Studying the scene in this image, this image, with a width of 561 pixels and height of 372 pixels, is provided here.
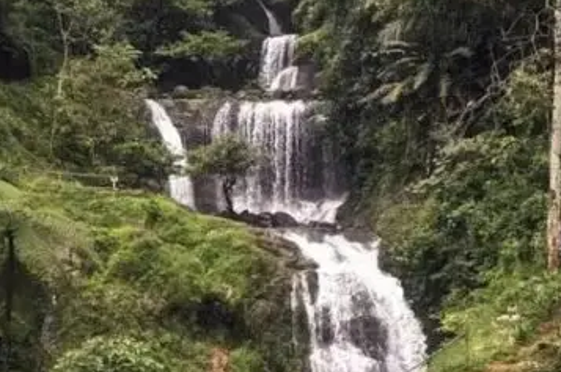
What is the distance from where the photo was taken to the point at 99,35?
92.1ft

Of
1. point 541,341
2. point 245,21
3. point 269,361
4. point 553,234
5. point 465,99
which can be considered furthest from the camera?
point 245,21

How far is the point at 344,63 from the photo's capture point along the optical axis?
86.6ft

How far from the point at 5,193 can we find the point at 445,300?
825 centimetres

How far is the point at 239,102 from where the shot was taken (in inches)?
1177

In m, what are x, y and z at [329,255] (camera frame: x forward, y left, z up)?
(20.78, -1.05, -1.49)

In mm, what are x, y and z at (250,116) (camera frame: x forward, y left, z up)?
(29297, 914, 2102)

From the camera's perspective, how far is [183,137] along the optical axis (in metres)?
28.8

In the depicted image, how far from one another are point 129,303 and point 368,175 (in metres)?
10.4

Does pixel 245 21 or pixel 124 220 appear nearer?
pixel 124 220

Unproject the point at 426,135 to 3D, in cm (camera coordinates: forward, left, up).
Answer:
(2354, -355, 122)

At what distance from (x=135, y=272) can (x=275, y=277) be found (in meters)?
2.69

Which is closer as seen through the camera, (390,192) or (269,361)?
(269,361)

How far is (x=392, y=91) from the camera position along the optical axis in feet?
75.7

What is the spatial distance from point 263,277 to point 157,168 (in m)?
7.98

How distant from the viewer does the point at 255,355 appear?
17.4 meters

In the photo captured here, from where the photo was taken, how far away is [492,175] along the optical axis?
1854 centimetres

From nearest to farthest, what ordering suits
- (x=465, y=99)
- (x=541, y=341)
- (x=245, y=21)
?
(x=541, y=341), (x=465, y=99), (x=245, y=21)

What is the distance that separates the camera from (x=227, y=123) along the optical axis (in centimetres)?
2925

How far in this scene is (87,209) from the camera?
63.3ft

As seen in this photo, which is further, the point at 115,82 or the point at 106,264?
the point at 115,82

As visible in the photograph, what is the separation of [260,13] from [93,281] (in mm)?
24954

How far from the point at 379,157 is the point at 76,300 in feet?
35.8
